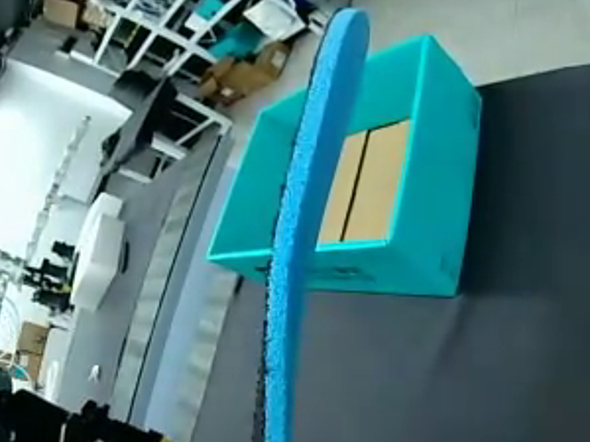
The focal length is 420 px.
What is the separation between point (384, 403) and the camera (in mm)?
444

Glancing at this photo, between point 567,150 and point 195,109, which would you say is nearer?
point 567,150

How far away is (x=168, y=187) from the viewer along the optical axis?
1.587m

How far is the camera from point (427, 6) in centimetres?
226.0

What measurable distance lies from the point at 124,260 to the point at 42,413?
4.858 feet

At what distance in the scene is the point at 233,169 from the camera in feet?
4.489

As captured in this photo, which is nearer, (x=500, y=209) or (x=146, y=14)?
(x=500, y=209)

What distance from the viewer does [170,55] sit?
13.963 feet

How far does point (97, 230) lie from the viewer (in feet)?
6.098

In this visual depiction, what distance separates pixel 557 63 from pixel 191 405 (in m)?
1.803

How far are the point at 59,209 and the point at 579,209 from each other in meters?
4.182

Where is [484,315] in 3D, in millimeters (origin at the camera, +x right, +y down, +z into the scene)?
(205, 91, 403)

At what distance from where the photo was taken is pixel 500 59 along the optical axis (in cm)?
164.2

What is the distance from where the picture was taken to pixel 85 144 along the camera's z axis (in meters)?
4.257

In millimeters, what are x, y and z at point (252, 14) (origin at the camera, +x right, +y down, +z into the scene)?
(-326, -1784, 3197)

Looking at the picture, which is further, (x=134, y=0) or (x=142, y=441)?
(x=134, y=0)

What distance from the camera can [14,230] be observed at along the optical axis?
3729 mm

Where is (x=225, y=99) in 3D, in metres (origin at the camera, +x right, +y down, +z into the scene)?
(-0.652, -1.215, 3.893)

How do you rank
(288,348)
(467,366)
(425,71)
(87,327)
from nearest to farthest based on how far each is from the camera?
1. (288,348)
2. (467,366)
3. (425,71)
4. (87,327)

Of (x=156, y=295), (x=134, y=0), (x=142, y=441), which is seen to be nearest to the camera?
(x=142, y=441)

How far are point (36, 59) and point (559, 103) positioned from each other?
515.2cm

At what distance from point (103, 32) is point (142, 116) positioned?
1.668m

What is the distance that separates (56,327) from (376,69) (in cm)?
415.0
